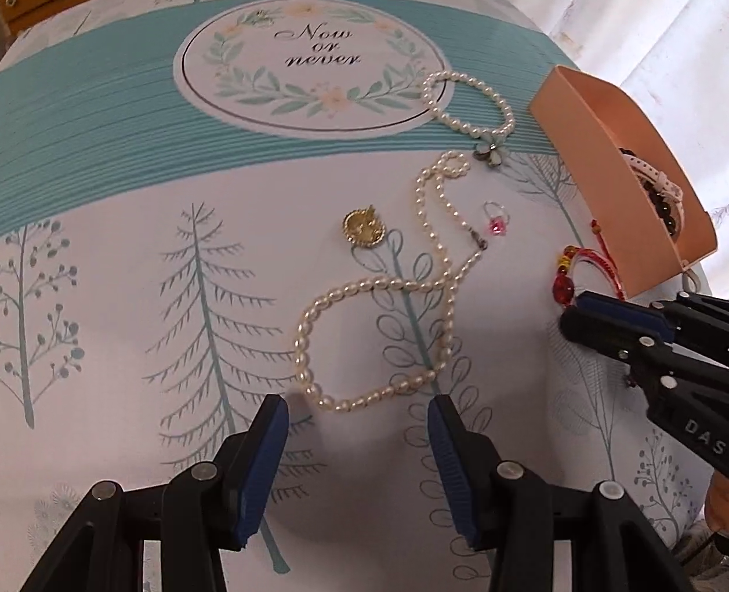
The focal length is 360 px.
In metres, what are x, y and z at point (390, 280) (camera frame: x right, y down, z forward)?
(0.011, -0.007, 0.158)

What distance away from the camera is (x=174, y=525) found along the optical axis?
0.054m

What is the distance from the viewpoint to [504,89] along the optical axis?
24.2 cm

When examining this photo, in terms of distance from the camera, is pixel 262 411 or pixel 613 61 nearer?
pixel 262 411

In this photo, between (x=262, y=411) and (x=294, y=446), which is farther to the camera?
(x=294, y=446)

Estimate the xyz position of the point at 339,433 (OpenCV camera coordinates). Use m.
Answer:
(-0.010, 0.054, 0.131)

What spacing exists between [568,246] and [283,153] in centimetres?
17.1

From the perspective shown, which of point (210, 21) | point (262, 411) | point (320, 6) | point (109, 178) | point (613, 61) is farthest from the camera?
point (613, 61)

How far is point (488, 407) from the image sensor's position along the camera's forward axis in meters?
0.147

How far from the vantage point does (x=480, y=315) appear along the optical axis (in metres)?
0.162

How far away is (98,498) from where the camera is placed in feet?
0.185

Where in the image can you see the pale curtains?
(717,28)

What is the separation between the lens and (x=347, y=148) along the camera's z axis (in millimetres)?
180

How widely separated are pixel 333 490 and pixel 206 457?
0.051 m

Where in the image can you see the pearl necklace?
(369,341)

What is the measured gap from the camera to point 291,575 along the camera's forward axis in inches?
4.19

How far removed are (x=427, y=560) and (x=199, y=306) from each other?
145 millimetres

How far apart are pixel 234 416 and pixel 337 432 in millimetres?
41

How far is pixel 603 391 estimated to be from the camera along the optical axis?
0.539 ft
